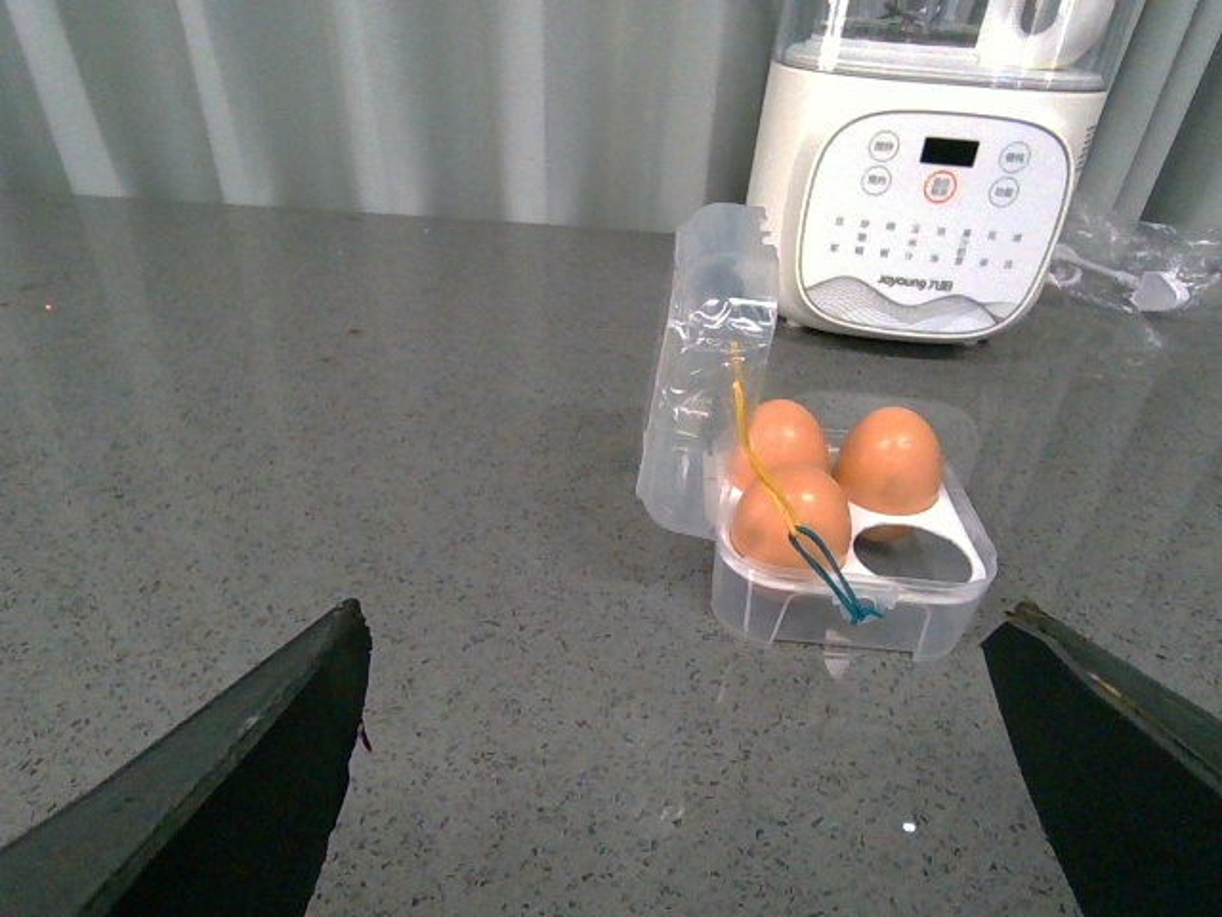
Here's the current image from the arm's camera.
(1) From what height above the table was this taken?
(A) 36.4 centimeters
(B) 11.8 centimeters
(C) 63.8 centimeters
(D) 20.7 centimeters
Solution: D
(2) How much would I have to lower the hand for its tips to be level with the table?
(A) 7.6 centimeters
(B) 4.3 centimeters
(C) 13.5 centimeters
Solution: C
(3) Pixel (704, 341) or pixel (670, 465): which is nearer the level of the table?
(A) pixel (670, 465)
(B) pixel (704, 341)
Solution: A
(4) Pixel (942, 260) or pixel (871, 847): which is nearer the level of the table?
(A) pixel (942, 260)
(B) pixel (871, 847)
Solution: B
